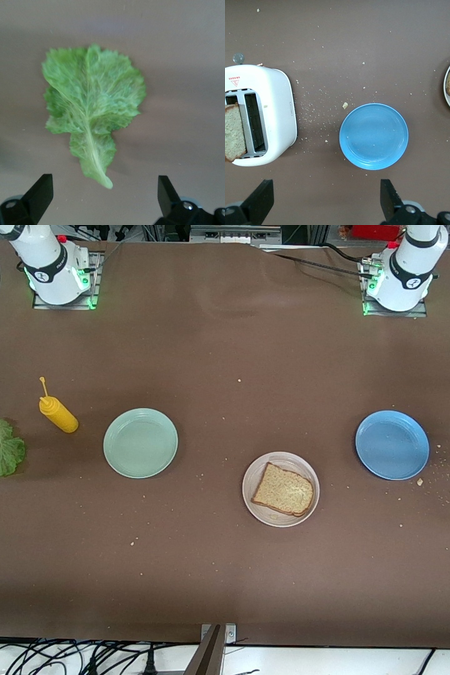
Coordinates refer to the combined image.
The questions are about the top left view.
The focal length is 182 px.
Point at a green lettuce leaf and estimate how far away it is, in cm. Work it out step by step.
Location: (92, 107)
Endpoints: (44, 94), (127, 125)
Span in pixels = √((127 − 44)² + (125 − 94)²) = 89 px
True span ≈ 10.7 cm
Distance from the camera = focal length × true span ÷ span in pixels = 182 × 10.7 ÷ 89 = 21.9 cm
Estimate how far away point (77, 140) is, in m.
0.220
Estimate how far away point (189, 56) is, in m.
0.196
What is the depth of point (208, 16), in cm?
18.0
